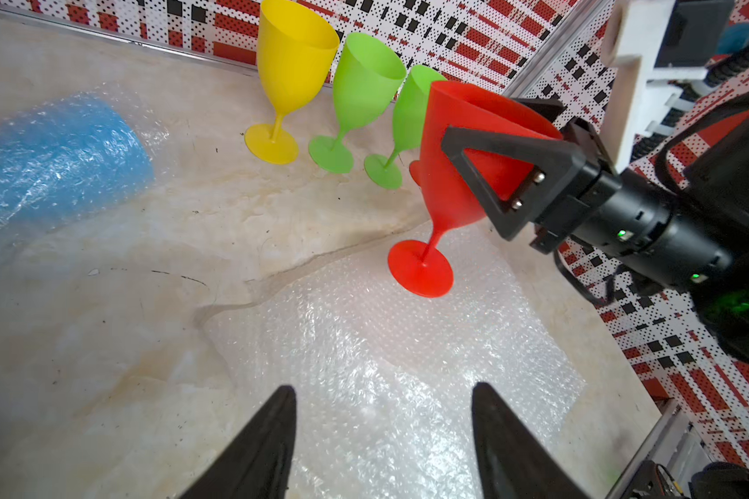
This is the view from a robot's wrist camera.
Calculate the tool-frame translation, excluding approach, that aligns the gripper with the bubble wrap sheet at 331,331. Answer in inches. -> left by 2.2 in; down by 6.1 in
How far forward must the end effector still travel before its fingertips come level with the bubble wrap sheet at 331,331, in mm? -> approximately 184 mm
